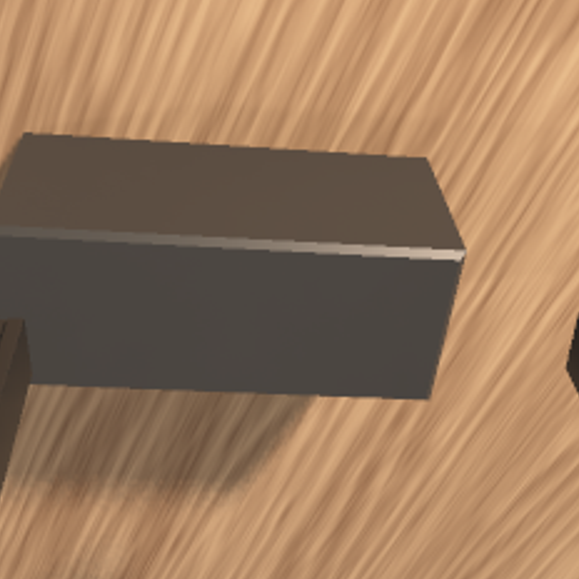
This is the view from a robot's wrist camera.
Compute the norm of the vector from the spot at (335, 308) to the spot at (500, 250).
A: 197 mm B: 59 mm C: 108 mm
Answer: B
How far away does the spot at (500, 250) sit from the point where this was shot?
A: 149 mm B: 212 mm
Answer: B
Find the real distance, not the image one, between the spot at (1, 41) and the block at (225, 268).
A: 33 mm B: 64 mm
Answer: B
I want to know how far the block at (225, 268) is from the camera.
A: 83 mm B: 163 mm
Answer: B
